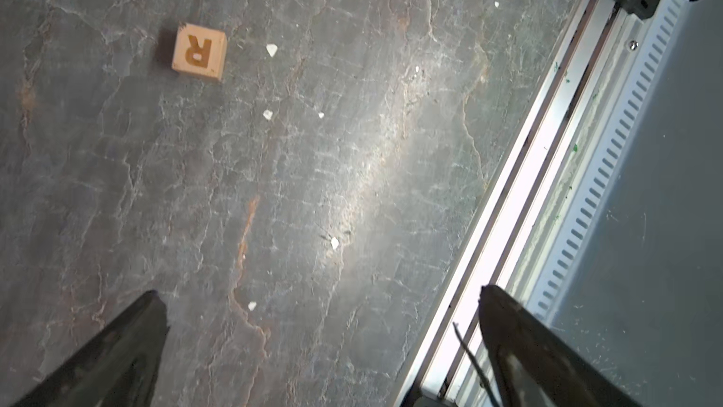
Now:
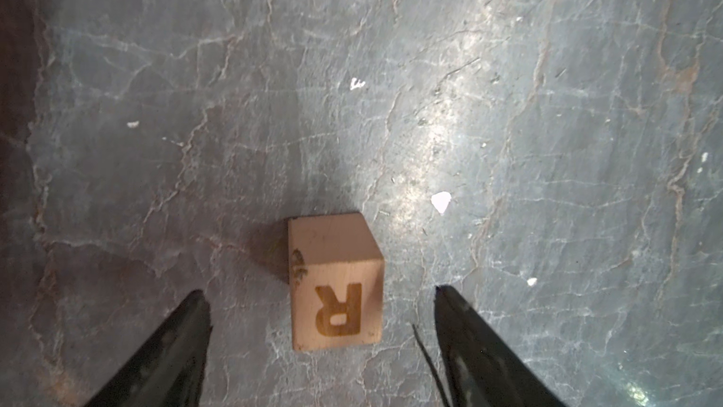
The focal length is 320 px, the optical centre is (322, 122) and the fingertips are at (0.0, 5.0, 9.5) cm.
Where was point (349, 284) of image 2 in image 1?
[205, 39]
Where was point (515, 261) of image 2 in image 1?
[311, 98]
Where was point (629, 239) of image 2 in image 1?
[378, 105]
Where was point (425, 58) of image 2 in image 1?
out of view
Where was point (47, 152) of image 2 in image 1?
out of view
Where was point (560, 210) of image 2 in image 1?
[338, 75]
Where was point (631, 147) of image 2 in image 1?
[376, 51]
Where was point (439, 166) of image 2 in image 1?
[272, 29]
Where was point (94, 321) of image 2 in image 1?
[61, 59]
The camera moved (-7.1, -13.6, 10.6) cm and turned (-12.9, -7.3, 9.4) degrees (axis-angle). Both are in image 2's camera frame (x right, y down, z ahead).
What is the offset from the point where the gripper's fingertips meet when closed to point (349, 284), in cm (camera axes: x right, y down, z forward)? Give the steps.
In image 1: (205, 39)
Lens distortion: small
Without the rotation = (205, 39) rotated by (12.9, 7.3, -9.4) degrees = (224, -20)
Shift in y = -20 - 284 = -304 px
Pixels from centre = -20 - 122 = -142 px
Depth = (focal length · move down - pixels from centre · move ahead) / shift = (320 · (-13.6) - (-142) · 10.6) / (-304) = (-4352 - (-1505.2)) / (-304) = -2846.8 / (-304) = 9.4 cm
Right of the camera ≈ 0.8 cm
Down from the camera ≈ 4.4 cm
From the fingertips = (right, down, depth) - fingertips = (0.8, 4.4, 9.4) - (0.0, 5.0, 9.5) = (0.8, -0.6, -0.1) cm
Between the fingers? yes
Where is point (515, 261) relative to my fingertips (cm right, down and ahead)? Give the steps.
In image 1: (311, 98)
Lens distortion: small
Without the rotation = (311, 98) rotated by (12.9, 7.3, -9.4) degrees = (342, 22)
Shift in y = 22 - 261 = -239 px
Pixels from centre = 22 - 122 = -100 px
Depth = (focal length · move down - pixels from centre · move ahead) / shift = (320 · (-13.6) - (-100) · 10.6) / (-239) = (-4352 - (-1060)) / (-239) = -3292 / (-239) = 13.8 cm
Right of the camera ≈ 8.3 cm
Down from the camera ≈ 5.6 cm
From the fingertips = (right, down, depth) - fingertips = (8.3, 5.6, 13.8) - (0.0, 5.0, 9.5) = (8.3, 0.6, 4.3) cm
Between the fingers? no
